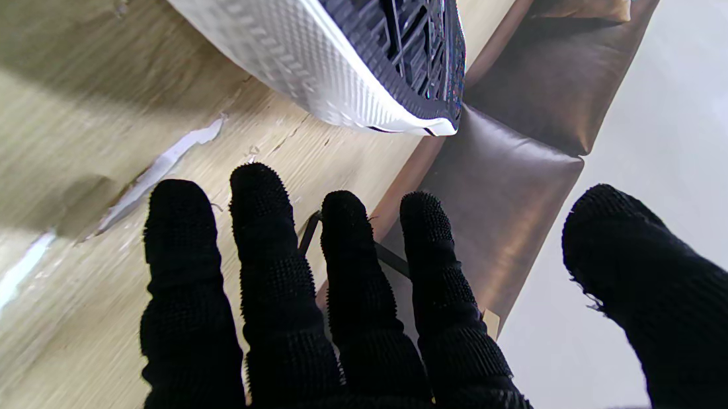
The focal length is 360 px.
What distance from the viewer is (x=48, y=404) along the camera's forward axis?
0.142 m

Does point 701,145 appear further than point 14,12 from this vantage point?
Yes

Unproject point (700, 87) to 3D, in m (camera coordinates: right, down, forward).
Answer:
(0.487, -0.169, 0.505)

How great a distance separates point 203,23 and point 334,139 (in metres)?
0.188

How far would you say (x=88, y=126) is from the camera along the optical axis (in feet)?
0.317

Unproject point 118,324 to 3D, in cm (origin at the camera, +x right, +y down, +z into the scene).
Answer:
(-10.4, 5.0, 15.4)

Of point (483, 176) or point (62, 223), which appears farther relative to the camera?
point (483, 176)

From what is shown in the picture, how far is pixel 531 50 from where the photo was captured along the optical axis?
1.801 feet

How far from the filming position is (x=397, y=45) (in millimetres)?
86

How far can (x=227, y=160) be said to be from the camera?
0.522ft

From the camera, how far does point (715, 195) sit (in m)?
0.463

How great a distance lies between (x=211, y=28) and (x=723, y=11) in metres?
0.790

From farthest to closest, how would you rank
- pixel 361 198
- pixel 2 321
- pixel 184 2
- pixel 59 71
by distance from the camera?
pixel 361 198, pixel 2 321, pixel 59 71, pixel 184 2

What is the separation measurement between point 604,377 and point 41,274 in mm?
514

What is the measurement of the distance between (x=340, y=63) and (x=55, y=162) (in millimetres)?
81

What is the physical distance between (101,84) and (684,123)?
659 millimetres

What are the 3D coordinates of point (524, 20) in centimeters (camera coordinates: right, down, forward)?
(25.4, -29.2, 56.3)

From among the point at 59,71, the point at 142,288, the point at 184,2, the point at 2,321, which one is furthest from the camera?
the point at 142,288

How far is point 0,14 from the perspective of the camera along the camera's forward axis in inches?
2.70

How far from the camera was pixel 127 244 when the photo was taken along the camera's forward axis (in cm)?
13.4

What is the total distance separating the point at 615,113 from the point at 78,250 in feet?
2.022

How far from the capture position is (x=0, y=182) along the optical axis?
0.280 ft

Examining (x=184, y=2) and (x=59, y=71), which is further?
(x=59, y=71)
